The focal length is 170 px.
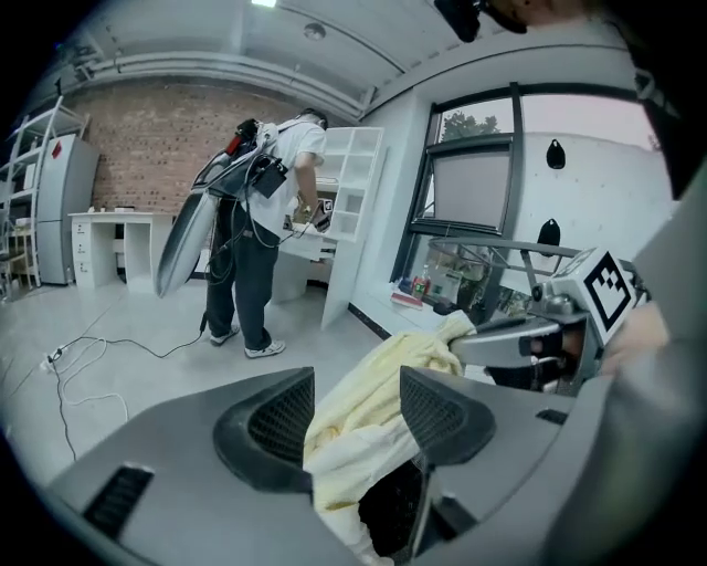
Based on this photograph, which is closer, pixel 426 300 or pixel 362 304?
pixel 426 300

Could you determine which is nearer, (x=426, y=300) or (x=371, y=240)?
(x=426, y=300)

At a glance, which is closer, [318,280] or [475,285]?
[475,285]

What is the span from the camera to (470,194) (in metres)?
1.136

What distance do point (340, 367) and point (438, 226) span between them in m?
1.323

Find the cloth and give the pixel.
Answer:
(359, 426)

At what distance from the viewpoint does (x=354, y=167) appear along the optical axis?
1.408m

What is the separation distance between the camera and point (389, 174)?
1418mm

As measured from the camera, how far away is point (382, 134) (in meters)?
1.210

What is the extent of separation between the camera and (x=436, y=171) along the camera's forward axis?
1374 millimetres

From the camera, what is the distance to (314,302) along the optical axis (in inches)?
69.82

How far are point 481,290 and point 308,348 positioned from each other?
4.194 feet

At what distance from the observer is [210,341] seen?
2.631ft

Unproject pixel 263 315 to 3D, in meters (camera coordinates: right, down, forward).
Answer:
(-0.468, 0.161, 0.788)

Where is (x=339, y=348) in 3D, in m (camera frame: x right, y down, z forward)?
(-0.109, 0.456, 1.134)

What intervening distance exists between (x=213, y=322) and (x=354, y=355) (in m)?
0.892

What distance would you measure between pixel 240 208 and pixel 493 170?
67.18 inches

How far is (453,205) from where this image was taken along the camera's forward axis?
126.7 cm
